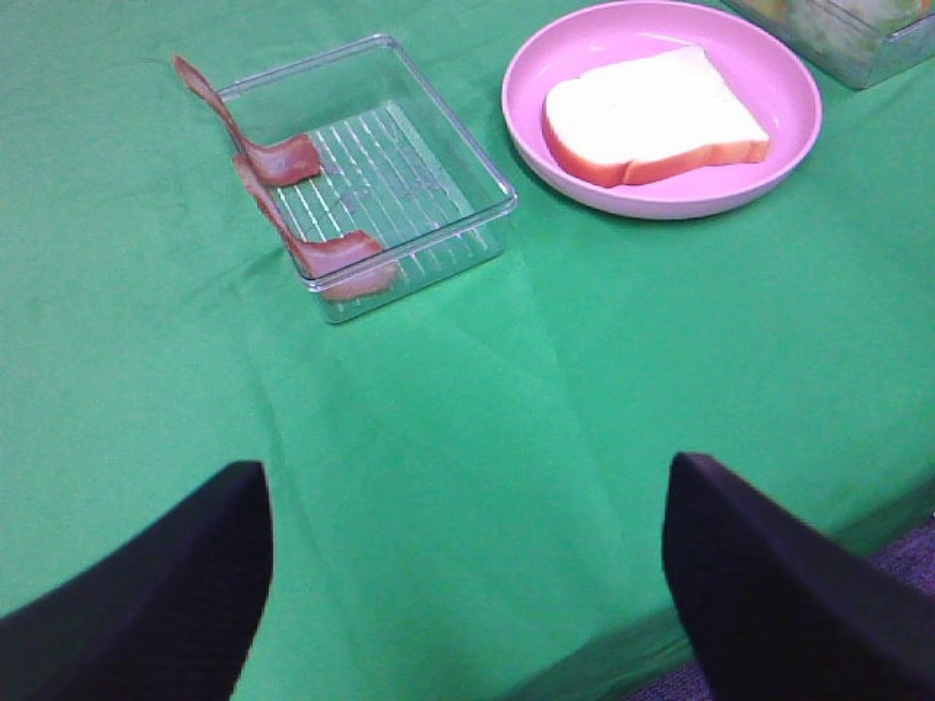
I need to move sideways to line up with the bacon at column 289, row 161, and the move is 11.6 centimetres left.
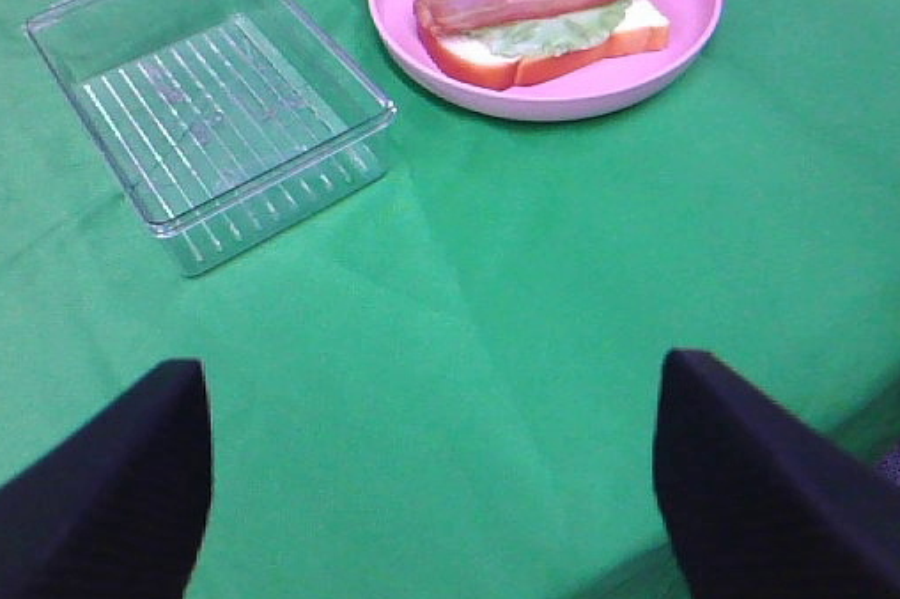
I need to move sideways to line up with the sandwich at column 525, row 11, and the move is 6.2 centimetres right.
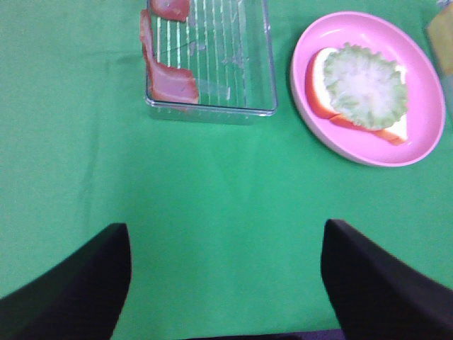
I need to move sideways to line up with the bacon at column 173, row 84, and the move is 5.2 centimetres left.
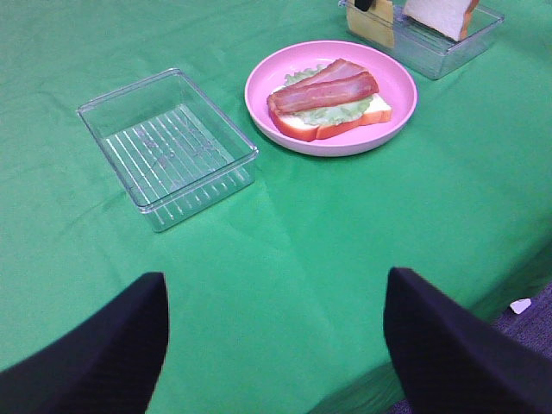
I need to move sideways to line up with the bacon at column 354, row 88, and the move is 10.3 centimetres right.
